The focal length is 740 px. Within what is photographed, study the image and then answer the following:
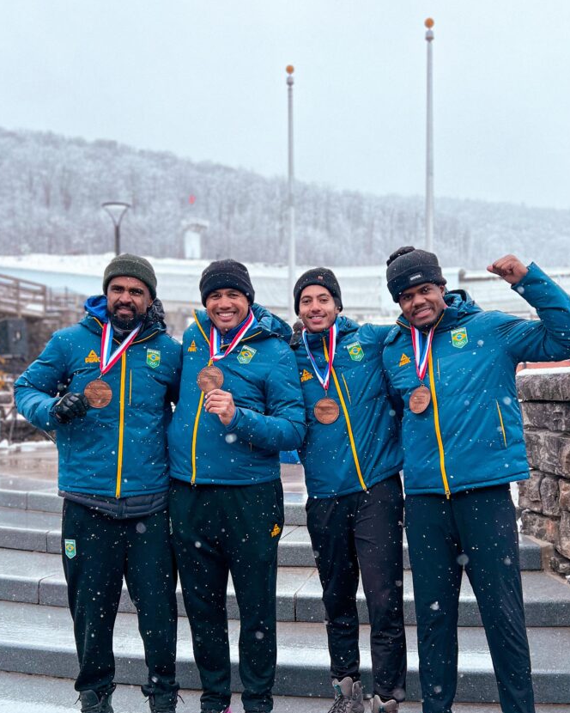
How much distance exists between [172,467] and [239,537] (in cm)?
36

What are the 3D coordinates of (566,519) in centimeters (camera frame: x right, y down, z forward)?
(141, 82, 367)

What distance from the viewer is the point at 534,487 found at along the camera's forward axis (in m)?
4.09

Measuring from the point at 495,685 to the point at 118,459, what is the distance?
72.0 inches

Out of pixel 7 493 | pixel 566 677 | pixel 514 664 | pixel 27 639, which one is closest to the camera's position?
pixel 514 664

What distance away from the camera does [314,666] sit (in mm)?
3152

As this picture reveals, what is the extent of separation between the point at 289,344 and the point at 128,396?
0.64 metres

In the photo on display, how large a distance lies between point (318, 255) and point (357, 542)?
7741 centimetres

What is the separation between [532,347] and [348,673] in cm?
142

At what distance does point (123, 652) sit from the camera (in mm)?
3390

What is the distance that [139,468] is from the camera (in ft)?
8.94

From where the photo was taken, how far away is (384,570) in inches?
105

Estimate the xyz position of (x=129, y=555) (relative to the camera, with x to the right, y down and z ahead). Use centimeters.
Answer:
(-58, 74, 277)

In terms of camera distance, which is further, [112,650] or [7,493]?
[7,493]

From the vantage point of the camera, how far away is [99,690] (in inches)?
111

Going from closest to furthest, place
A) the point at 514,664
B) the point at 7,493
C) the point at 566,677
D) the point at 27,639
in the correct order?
the point at 514,664
the point at 566,677
the point at 27,639
the point at 7,493

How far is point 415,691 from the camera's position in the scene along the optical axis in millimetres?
3095

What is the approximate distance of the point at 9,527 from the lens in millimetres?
4843

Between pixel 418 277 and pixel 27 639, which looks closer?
pixel 418 277

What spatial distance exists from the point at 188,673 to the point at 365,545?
119 centimetres

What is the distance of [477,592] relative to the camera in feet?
8.36

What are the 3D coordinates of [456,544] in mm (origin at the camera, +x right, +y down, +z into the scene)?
(609, 667, 2608)
